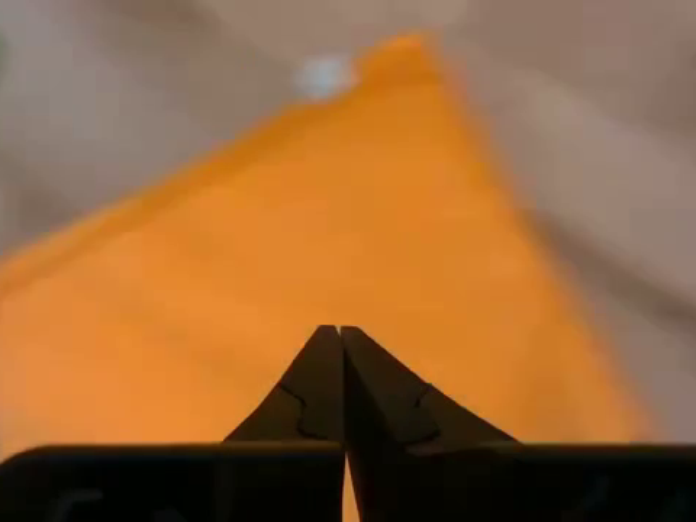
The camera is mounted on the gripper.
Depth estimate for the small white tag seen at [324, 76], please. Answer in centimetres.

The camera is 21.8 centimetres from the small white tag seen at [324, 76].

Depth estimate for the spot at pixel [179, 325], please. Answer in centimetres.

The camera is 22.6 centimetres from the spot at pixel [179, 325].

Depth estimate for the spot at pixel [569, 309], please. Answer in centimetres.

The camera is 19.6 centimetres from the spot at pixel [569, 309].

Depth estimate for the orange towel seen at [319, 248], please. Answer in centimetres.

The camera is 21.4 centimetres from the orange towel seen at [319, 248].

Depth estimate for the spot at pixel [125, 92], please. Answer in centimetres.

The camera is 23.9 centimetres from the spot at pixel [125, 92].

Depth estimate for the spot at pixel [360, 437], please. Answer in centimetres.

The camera is 8.2 centimetres from the spot at pixel [360, 437].

